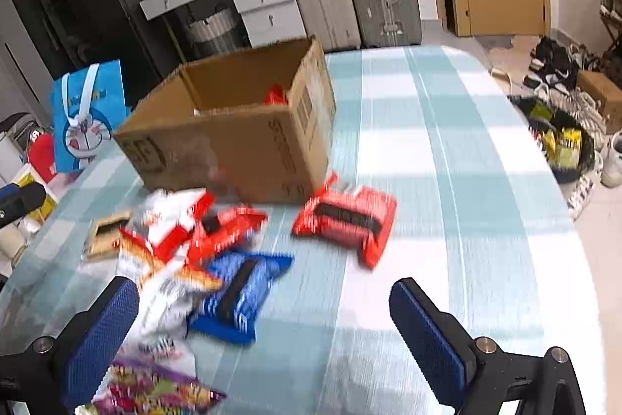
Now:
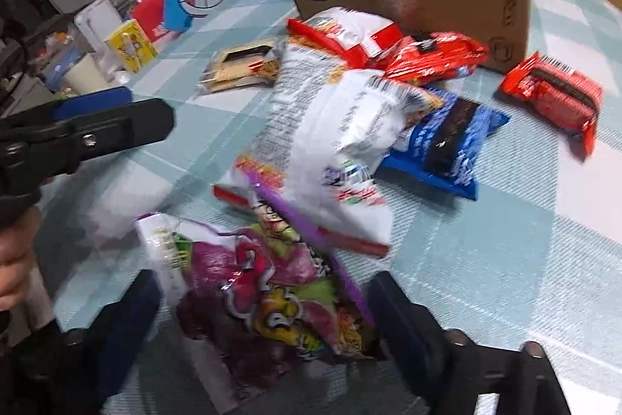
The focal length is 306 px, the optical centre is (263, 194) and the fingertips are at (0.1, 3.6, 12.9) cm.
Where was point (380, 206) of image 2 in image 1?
[182, 358]
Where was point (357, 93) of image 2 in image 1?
[152, 298]
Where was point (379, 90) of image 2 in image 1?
[165, 293]
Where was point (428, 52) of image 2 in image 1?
[216, 233]
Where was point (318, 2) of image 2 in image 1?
[153, 176]
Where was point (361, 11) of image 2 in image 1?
[178, 190]
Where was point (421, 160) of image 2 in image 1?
[215, 319]
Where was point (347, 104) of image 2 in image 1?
[145, 308]
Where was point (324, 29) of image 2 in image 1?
[147, 222]
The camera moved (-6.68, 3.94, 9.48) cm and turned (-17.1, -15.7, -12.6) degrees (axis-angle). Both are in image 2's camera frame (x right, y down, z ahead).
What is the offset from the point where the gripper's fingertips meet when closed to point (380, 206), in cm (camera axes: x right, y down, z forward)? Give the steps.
In image 1: (182, 358)
Lens distortion: too large to triangulate
Depth ≈ 11.7 cm
Right of the camera ≈ 4.7 cm
Down from the camera ≈ 0.5 cm
From the fingertips = (right, down, depth) − fingertips = (4.7, 0.5, 11.7) − (0.1, 3.6, 12.9) = (4.6, -3.1, -1.2) cm
If I closed now, would that point be between the fingertips? no
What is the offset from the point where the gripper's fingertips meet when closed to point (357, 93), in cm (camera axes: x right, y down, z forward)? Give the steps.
In image 1: (152, 298)
Lens distortion: too large to triangulate
Depth ≈ 11.4 cm
Right of the camera ≈ 3.8 cm
Down from the camera ≈ -4.0 cm
From the fingertips = (right, down, depth) − fingertips = (3.8, -4.0, 11.4) − (0.1, 3.6, 12.9) = (3.7, -7.6, -1.5) cm
If I closed now, would that point be between the fingertips? no
